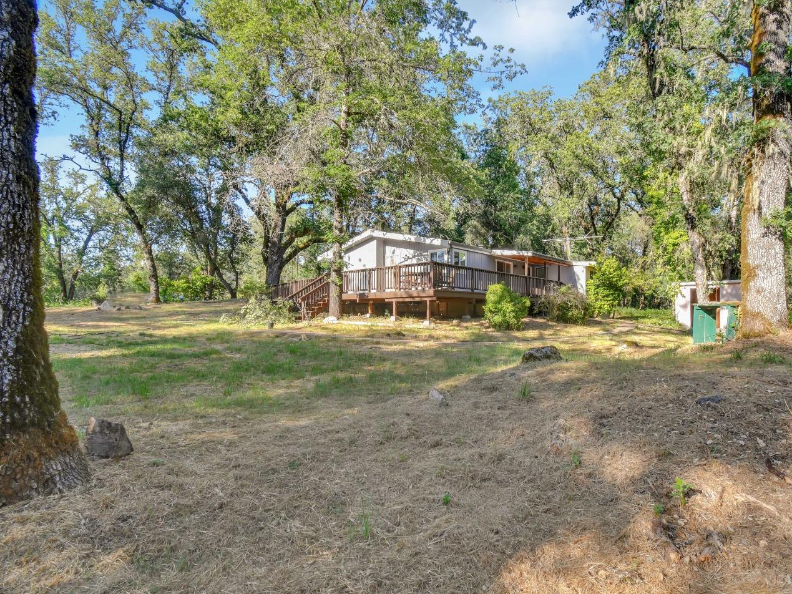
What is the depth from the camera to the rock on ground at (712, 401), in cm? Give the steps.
Opposite edges: (696, 401), (724, 398)
Real size across the line of sight ≈ 25.9 cm
Size in the image = sqrt((724 - 696)^2 + (401 - 398)^2) = 28 px
Focal length ≈ 420 px
Depth = focal length * real size / size in the image = 420 * 25.9 / 28 = 388.5 cm
